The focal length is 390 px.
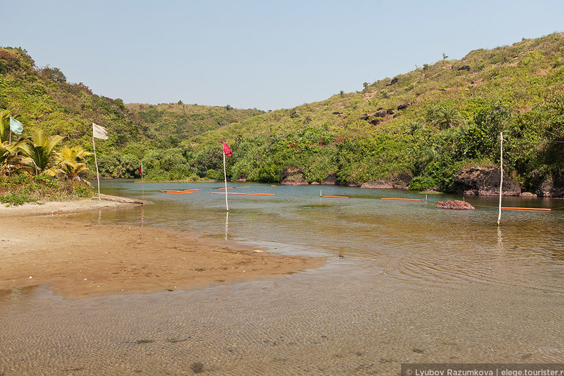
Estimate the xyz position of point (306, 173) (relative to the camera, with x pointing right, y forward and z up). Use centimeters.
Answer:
(465, 7311, 266)

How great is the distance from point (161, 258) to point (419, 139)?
5794 cm

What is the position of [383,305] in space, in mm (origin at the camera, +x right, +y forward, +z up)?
(1908, 7321, -2207)

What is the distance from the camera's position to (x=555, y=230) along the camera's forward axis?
18.1 metres

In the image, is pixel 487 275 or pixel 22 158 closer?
pixel 487 275

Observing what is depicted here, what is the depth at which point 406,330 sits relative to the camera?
19.9 feet

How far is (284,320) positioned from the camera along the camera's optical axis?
650 cm

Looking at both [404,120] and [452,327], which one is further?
[404,120]

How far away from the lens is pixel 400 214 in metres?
24.8

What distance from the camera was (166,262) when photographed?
10636mm

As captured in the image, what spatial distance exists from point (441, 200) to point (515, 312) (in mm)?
32445

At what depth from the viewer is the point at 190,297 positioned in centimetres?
766

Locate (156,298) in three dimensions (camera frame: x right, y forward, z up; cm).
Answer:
(-243, 758, -214)

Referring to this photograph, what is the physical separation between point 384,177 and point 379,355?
56377mm

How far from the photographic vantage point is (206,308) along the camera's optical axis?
7.00m

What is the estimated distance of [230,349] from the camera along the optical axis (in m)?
5.33

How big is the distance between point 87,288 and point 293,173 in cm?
6675

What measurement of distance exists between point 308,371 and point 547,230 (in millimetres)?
17989

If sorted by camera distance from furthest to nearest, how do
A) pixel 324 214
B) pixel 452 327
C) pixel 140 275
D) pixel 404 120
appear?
pixel 404 120 > pixel 324 214 > pixel 140 275 > pixel 452 327

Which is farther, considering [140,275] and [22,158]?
[22,158]

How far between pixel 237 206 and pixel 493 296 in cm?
2395

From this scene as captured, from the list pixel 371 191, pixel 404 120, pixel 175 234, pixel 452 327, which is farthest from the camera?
pixel 404 120

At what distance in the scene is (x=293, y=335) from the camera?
585 centimetres
